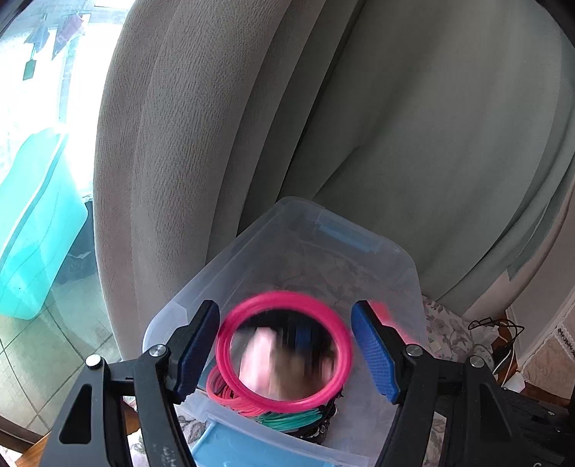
Q: what depth is the surface at (413, 361) at
A: Approx. 6.1 centimetres.
Q: What's the camera depth reading for the surface at (157, 392)?
A: Approx. 4.7 centimetres.
Q: Which is at a greater distance from the camera, the surface at (426, 413) or the surface at (185, 343)?
A: The surface at (185, 343).
Q: How far into the scene is the surface at (372, 331), counting from the camera?
A: Approx. 8.3 centimetres.
Q: the depth at the surface at (189, 344)?
A: Approx. 7.2 centimetres.
Q: What depth does the camera see the surface at (205, 342) at?
A: Approx. 8.5 centimetres.
Q: Can you measure the surface at (413, 361) to the surface at (372, 331)?
A: Approx. 2.3 centimetres.
